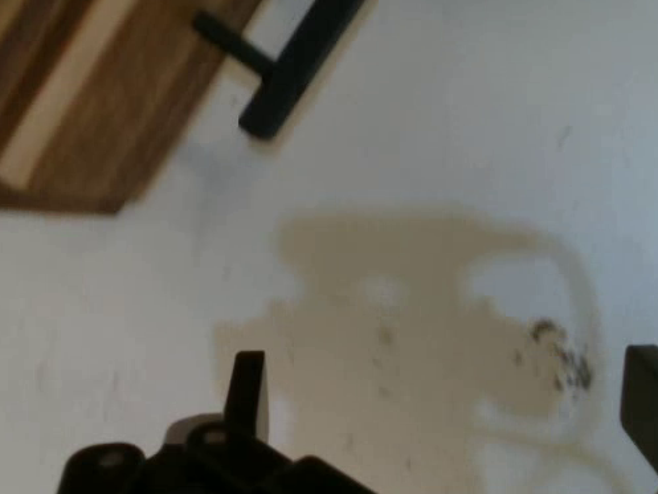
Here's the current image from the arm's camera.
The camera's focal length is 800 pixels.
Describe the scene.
A wrist camera looks down at a pale, scuffed surface with a large shadow across it. A striped wooden board is at the top left, next to a black bar-shaped object with a shorter piece sticking out of it. Dark gripper parts show at the bottom and right edges, and there is a cluster of dark marks on the surface at the right.
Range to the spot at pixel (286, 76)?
The spot at pixel (286, 76) lies at roughly 0.33 m from the camera.
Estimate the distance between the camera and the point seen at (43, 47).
The depth at the point seen at (43, 47) is 0.29 m.
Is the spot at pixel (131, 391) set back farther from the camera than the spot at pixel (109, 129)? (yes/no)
yes
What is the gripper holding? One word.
Nothing
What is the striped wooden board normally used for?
Cutting or serving food
